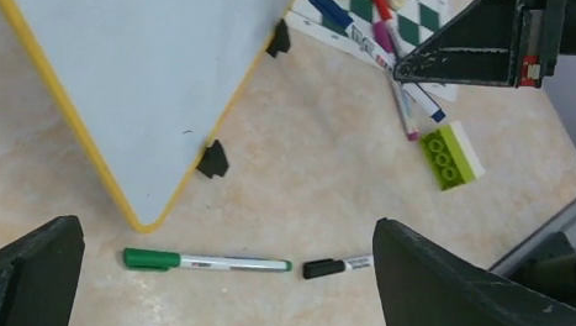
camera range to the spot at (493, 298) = 3.8in
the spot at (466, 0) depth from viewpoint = 29.8in
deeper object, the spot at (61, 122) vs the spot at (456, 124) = the spot at (456, 124)
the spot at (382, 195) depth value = 21.2in
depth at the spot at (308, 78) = 21.0in
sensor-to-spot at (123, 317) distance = 13.9in
